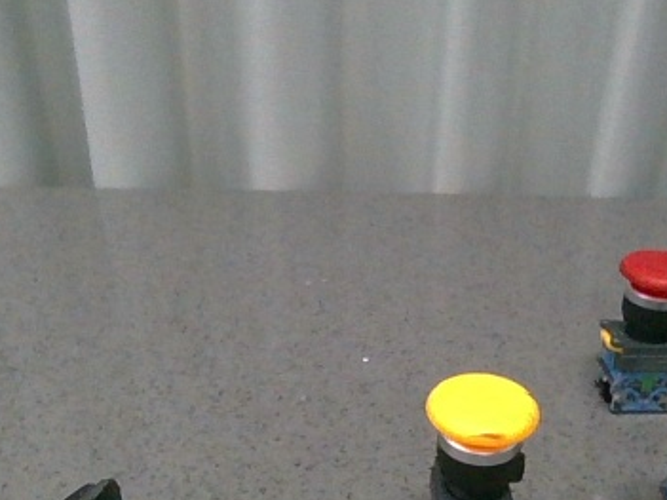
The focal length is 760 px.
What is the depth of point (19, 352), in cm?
42.4
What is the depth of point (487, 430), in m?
0.246
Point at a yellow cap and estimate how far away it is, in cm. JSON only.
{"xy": [479, 411], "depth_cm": 25.4}
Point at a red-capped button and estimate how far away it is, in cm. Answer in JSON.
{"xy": [662, 274], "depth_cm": 34.8}
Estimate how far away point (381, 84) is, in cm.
63.1
